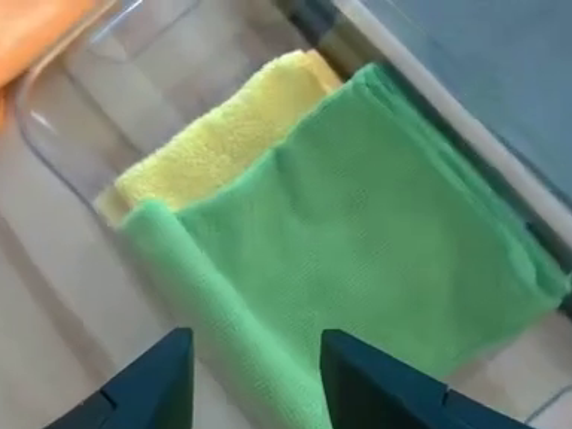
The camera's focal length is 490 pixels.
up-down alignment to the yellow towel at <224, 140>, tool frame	1.0in up
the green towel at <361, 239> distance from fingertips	6.3in
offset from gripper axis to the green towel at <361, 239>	2.4in right; 0.8in down
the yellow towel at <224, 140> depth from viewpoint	11.1in
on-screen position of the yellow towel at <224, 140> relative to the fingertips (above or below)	above
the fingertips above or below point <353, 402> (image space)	above
